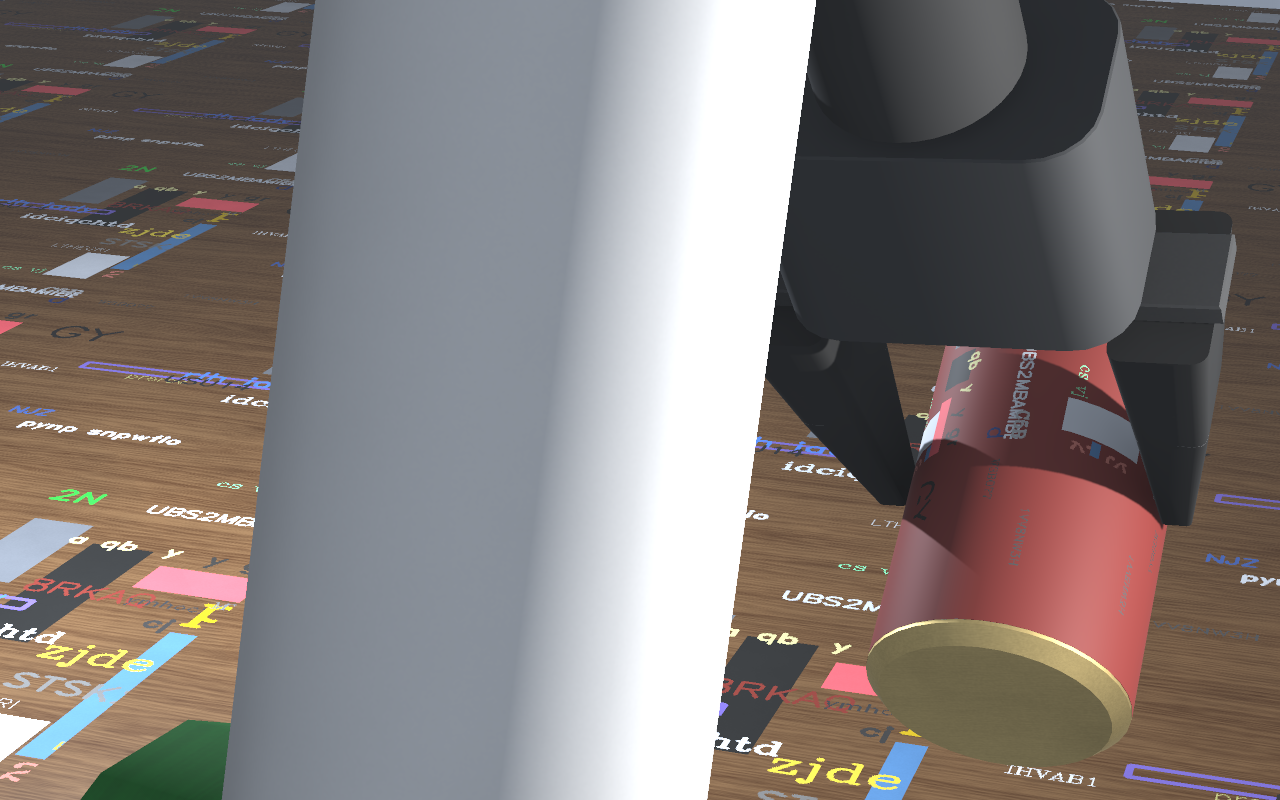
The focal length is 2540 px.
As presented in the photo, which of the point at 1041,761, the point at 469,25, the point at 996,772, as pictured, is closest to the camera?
the point at 469,25

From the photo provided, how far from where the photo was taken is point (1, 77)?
7.286ft

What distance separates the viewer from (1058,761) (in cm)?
63.8

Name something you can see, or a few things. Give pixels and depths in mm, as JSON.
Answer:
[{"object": "can", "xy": [1021, 562], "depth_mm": 609}]

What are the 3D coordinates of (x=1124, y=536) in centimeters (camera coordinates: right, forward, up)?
(11.9, 62.3, -3.3)

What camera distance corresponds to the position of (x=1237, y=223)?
177.6 centimetres

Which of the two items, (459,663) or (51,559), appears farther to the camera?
(51,559)

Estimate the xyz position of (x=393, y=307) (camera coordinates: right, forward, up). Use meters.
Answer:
(-0.036, 0.374, 0.014)

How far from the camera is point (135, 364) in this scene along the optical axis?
1.438m

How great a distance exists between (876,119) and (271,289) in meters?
1.107

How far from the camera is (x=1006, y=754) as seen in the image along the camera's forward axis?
642 mm

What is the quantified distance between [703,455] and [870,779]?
1.940ft

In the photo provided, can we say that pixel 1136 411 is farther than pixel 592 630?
Yes

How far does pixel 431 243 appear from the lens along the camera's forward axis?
370 millimetres

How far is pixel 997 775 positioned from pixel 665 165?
629mm

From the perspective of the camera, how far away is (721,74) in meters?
0.376

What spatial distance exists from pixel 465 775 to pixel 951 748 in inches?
11.53

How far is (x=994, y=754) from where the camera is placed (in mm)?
644
